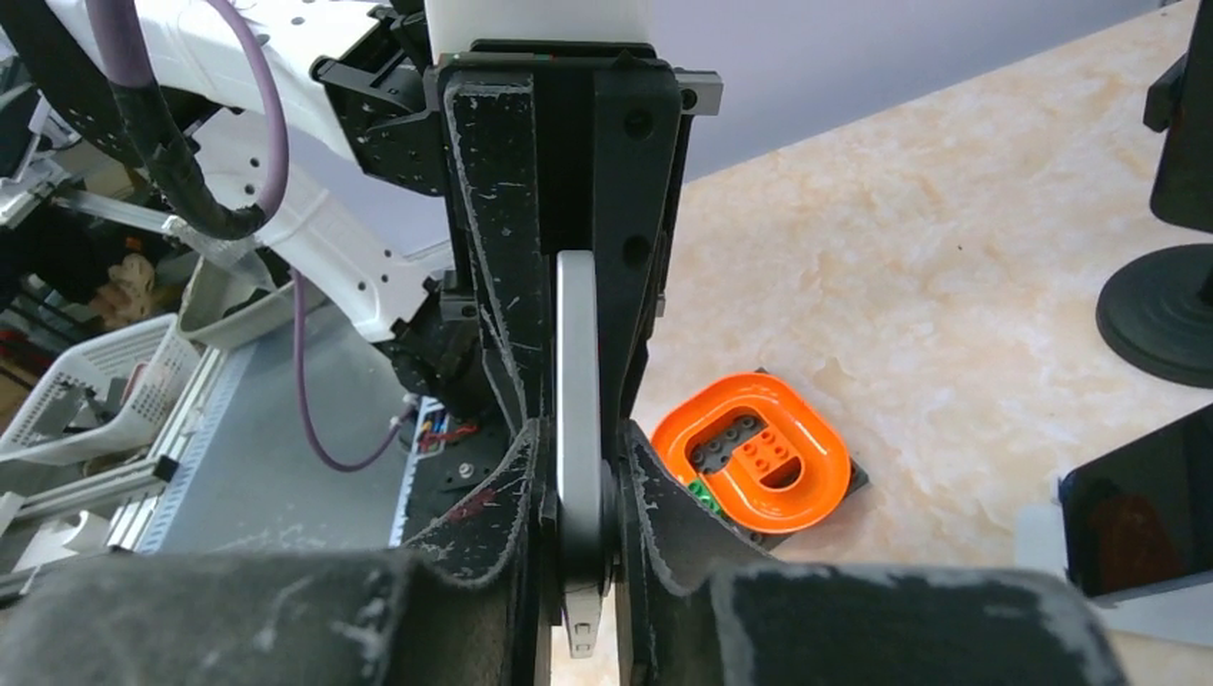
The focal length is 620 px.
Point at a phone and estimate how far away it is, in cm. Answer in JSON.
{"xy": [1135, 496], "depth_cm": 28.8}
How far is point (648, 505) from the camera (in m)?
0.091
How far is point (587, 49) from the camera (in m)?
0.161
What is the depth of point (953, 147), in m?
0.588
